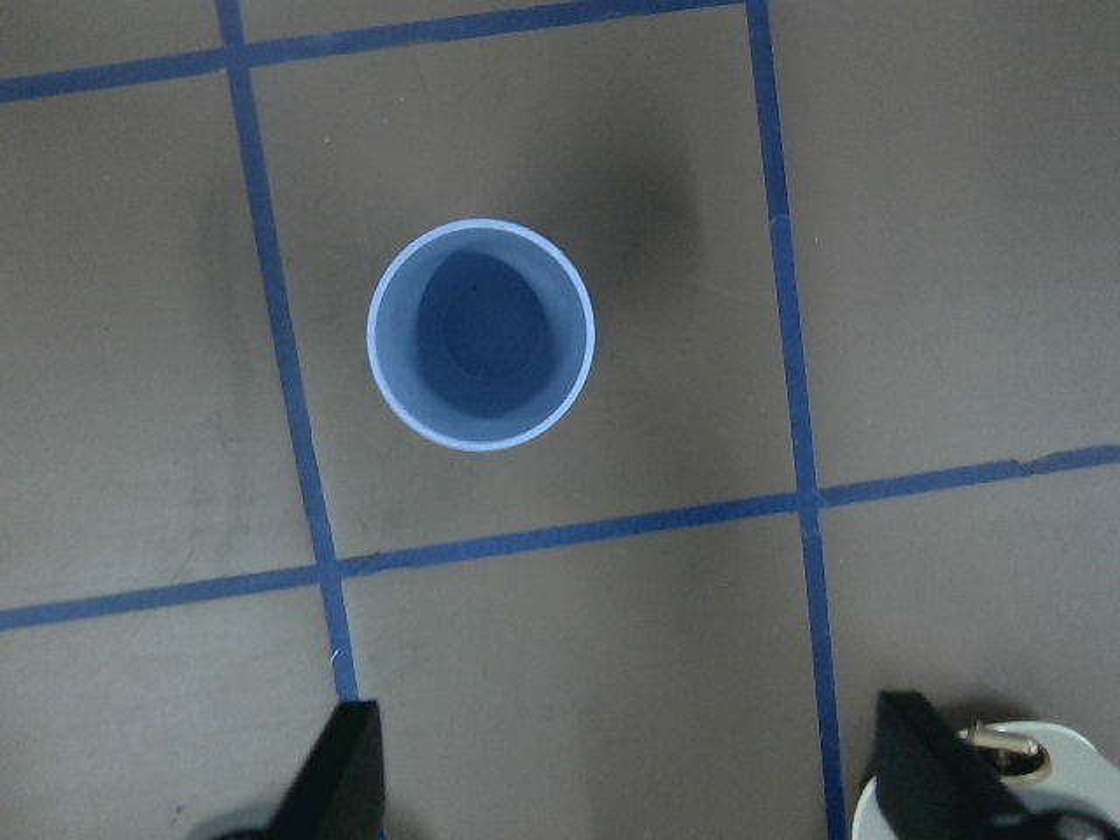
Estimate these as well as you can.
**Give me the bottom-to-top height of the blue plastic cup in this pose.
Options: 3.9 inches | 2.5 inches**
3.9 inches

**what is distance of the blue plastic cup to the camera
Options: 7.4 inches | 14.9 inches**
14.9 inches

